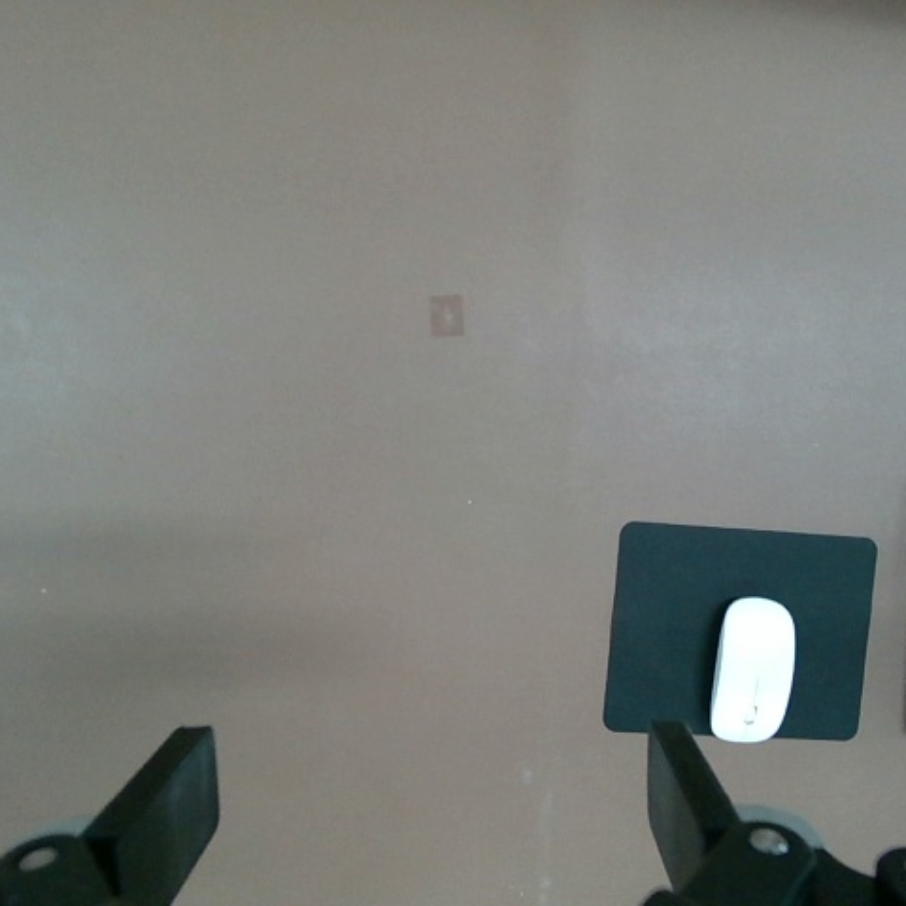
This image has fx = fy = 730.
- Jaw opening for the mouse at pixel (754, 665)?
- Close to 6.2 centimetres.
